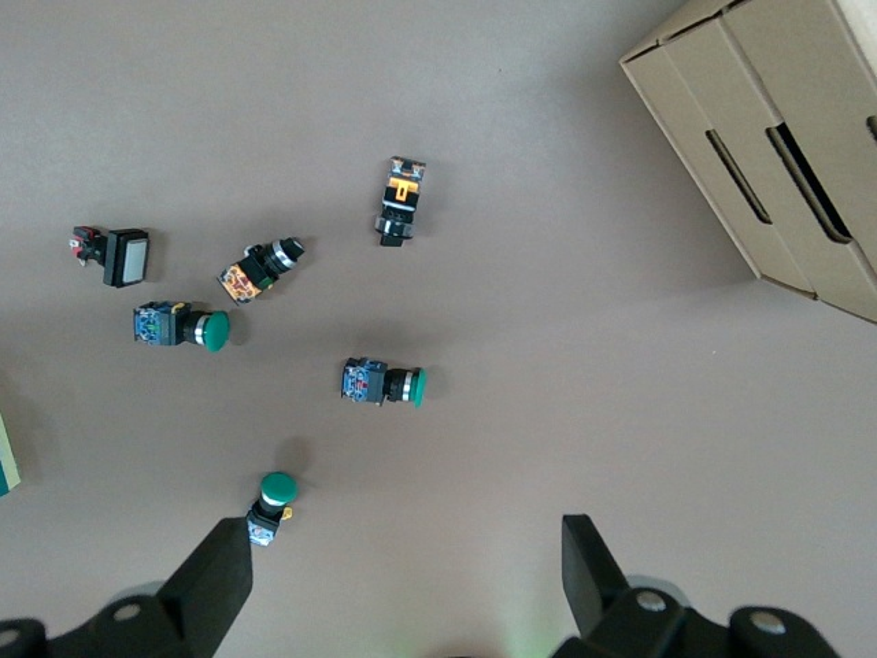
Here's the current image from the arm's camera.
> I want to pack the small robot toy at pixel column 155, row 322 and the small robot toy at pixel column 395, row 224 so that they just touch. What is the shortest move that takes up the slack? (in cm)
16.2
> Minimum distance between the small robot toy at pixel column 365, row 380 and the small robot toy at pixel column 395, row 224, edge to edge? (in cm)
11.2
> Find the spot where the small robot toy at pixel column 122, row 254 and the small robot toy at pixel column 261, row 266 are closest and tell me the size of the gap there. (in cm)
7.1
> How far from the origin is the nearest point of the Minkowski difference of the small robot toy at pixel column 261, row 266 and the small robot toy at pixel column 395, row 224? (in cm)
7.2
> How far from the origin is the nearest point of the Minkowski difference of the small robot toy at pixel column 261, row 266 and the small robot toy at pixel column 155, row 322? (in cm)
2.3
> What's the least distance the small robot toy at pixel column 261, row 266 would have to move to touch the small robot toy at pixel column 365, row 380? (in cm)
9.9
